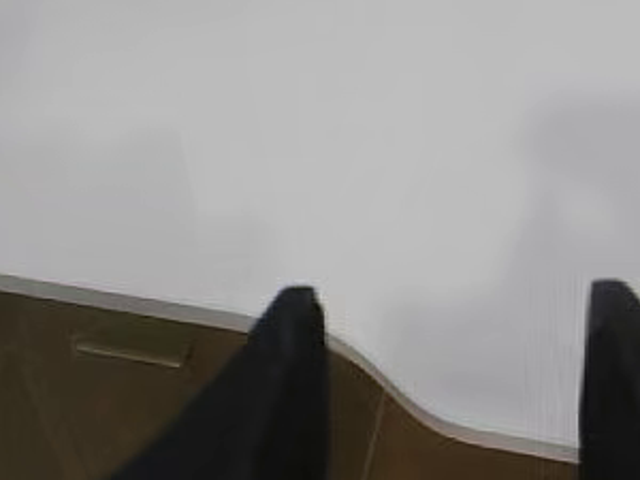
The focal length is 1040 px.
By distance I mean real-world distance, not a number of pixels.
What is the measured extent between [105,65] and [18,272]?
9.6 cm

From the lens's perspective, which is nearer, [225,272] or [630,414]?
[630,414]

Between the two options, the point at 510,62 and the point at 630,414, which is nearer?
the point at 630,414

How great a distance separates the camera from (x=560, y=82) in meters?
0.409

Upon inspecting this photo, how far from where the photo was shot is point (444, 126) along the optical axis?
406 mm

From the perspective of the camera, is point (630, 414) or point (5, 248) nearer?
point (630, 414)

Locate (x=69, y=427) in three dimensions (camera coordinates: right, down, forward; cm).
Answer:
(-25.6, 19.2, 116.3)

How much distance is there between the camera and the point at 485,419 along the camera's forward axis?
351mm

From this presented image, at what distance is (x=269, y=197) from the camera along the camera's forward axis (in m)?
0.403

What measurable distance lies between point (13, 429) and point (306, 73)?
2.769ft

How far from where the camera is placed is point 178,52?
1.453 feet

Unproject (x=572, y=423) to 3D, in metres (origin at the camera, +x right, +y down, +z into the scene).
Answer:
(0.083, 0.061, 0.345)

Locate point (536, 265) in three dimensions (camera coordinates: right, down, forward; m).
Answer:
(0.078, 0.010, 0.373)

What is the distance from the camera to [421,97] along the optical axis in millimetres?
415

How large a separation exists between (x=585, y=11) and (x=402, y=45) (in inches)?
3.11

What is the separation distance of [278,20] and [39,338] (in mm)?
847

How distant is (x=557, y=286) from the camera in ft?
1.207

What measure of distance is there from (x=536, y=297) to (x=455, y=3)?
0.140 m

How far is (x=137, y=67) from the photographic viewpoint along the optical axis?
442mm

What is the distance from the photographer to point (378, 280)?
380mm

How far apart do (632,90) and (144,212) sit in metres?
0.195
